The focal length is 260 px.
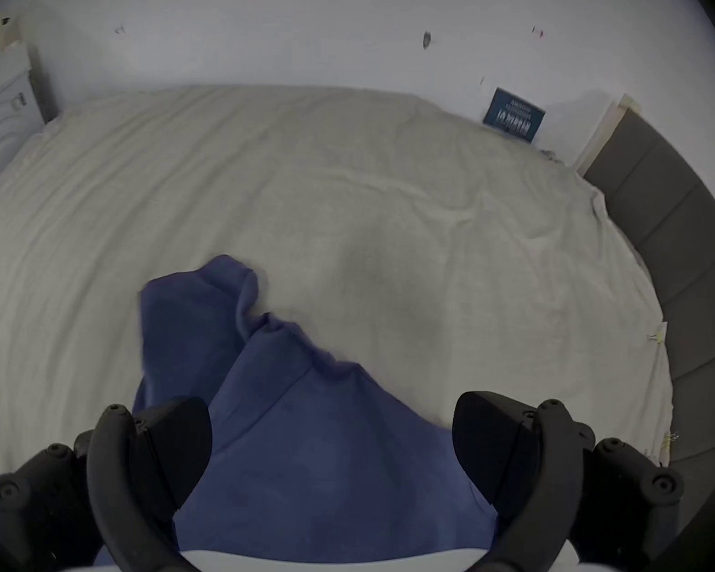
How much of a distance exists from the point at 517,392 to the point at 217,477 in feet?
0.851

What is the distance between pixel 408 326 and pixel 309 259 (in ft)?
0.358

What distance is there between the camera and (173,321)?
16.7 centimetres

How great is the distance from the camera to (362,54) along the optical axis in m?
0.480

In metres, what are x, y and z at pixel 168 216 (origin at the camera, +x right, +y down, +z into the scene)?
(-0.213, -0.077, 0.234)

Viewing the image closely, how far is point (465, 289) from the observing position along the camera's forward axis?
25.3 centimetres

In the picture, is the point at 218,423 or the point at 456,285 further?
the point at 456,285

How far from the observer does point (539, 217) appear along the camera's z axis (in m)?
0.350

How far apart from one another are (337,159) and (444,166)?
17.4 cm

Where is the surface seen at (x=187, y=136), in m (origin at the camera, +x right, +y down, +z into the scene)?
(-0.282, -0.252, 0.323)

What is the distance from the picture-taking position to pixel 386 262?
0.253 m

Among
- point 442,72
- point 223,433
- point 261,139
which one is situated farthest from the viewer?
point 442,72

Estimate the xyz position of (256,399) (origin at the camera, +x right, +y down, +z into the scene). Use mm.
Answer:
(-69, 81, 161)

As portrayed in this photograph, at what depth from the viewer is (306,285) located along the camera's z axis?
226mm

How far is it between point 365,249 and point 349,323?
0.081 meters

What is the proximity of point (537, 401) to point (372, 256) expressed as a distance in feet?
0.732

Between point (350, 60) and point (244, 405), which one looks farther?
point (350, 60)

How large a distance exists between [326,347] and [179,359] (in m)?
0.116

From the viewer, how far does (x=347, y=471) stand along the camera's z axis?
14.9 cm

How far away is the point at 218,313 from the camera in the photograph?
0.184m

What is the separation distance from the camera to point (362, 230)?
0.883 ft

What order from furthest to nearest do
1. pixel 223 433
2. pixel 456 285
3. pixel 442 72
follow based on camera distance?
pixel 442 72
pixel 456 285
pixel 223 433

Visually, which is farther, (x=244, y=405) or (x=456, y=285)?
(x=456, y=285)
